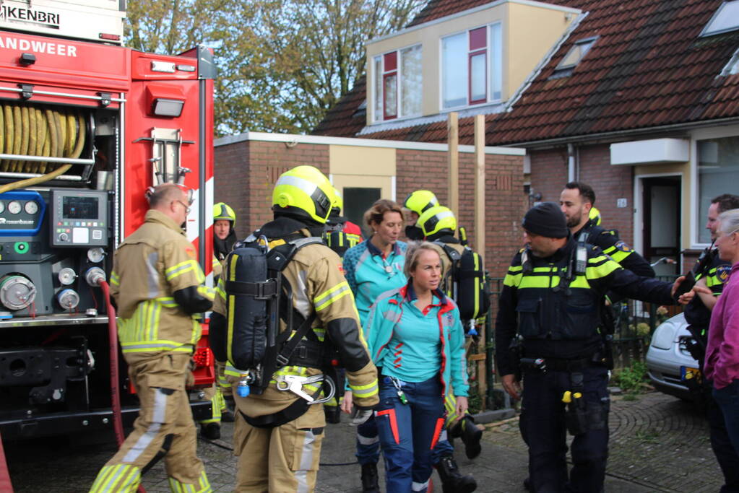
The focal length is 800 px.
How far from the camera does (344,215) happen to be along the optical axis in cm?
1167

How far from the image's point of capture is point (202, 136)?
5605mm

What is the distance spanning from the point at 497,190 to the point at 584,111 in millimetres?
3067

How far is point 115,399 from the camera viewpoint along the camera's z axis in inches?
199

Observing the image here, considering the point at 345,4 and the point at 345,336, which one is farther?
the point at 345,4

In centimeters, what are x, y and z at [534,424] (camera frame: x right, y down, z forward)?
(95, 102, 458)

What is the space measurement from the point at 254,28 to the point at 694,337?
21163mm

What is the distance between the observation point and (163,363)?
14.6 ft

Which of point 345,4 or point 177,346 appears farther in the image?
point 345,4

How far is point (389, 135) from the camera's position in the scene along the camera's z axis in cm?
1853

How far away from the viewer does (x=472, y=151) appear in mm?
12391

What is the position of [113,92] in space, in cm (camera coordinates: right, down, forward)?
(-168, -102, 525)

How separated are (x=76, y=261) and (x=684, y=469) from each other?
4.44 metres

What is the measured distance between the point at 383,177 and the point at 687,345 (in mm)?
7222

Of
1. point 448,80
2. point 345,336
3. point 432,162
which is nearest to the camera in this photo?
point 345,336

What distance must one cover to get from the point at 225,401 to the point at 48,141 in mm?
3598

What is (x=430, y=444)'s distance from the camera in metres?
4.66

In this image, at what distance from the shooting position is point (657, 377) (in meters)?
7.09

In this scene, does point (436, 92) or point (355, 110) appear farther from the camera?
point (355, 110)

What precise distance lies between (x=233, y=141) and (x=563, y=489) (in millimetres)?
7324

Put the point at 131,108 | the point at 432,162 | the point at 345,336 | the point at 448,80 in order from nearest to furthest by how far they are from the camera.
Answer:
1. the point at 345,336
2. the point at 131,108
3. the point at 432,162
4. the point at 448,80

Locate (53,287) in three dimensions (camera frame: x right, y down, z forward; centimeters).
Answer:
(-206, 27, 519)

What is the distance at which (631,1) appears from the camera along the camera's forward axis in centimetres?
1611
